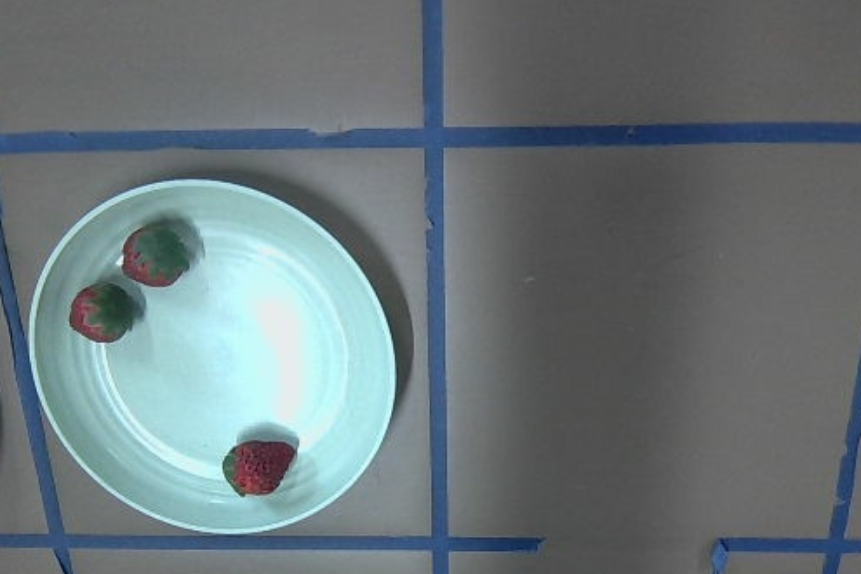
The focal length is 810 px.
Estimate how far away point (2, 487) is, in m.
0.492
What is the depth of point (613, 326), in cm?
44.4
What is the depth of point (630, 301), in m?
0.440
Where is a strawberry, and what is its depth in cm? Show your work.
Location: (256, 465)
Edge pixels: (223, 467), (287, 467)
Size in pixels = 287 − 223 = 64 px
Actual size ≈ 3.5 cm
Depth = focal length × actual size ÷ size in pixels = 810 × 3.5 ÷ 64 = 44.3 cm
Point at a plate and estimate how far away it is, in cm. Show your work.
Location: (265, 345)
Edge pixels: (32, 356), (393, 356)
Size in pixels = 393 − 32 = 361 px
Actual size ≈ 19.5 cm
Depth = focal length × actual size ÷ size in pixels = 810 × 19.5 ÷ 361 = 43.8 cm
